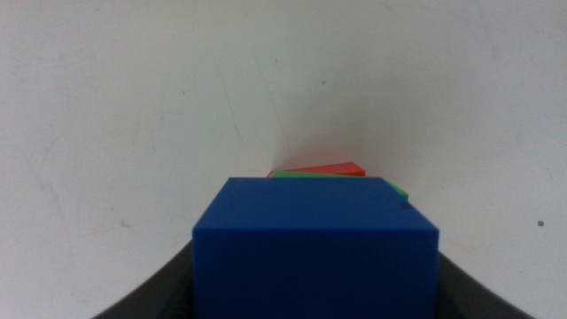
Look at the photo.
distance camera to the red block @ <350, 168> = 9.4 inches
